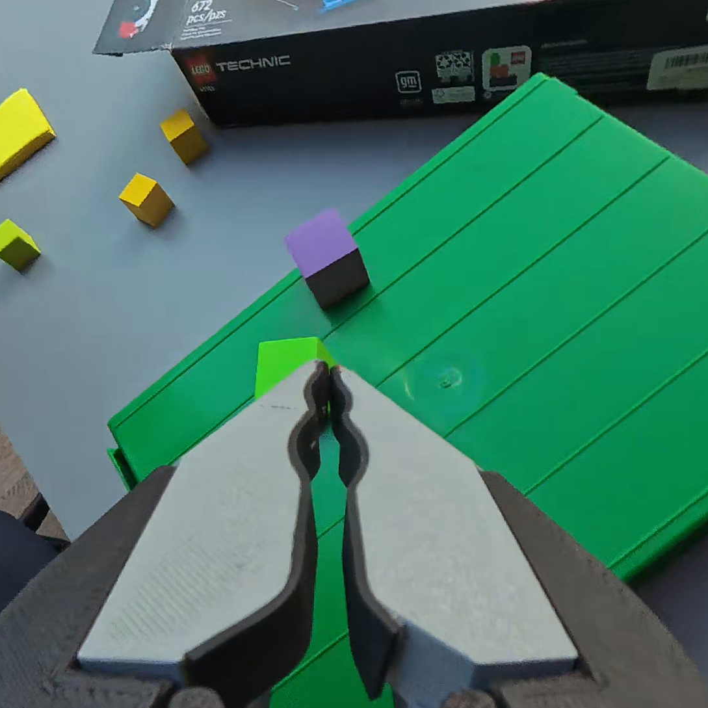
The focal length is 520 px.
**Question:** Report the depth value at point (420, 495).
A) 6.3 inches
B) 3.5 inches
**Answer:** B

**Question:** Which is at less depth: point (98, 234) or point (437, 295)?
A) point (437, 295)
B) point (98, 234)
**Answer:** A

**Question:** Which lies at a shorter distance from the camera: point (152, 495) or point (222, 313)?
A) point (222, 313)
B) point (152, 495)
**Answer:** B

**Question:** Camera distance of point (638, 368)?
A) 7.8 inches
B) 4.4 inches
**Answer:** A

